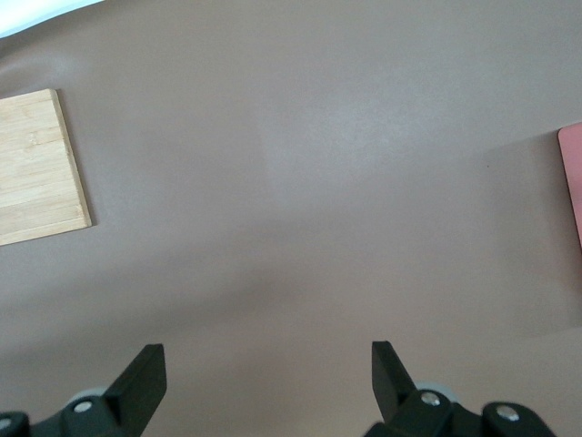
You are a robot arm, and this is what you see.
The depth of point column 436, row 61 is 560 mm.
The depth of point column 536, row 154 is 568 mm.
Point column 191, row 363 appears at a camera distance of 641 mm.
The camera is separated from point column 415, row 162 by 580 mm.
